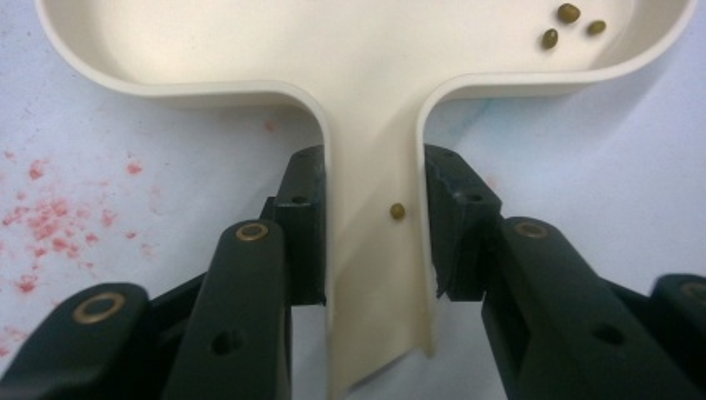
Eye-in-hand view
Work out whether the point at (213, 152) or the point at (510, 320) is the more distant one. point at (213, 152)
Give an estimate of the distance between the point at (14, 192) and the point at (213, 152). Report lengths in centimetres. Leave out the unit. 6.8
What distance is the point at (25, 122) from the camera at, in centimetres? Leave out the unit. 11.8
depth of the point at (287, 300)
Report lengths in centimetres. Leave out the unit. 5.6
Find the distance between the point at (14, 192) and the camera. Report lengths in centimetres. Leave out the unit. 11.8
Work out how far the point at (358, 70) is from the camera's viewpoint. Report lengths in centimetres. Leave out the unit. 10.4
